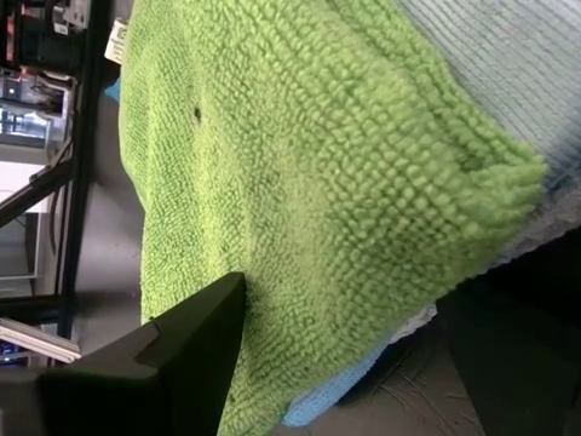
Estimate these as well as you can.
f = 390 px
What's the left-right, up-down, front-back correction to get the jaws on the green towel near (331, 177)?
5mm left, 36mm up, 20mm back
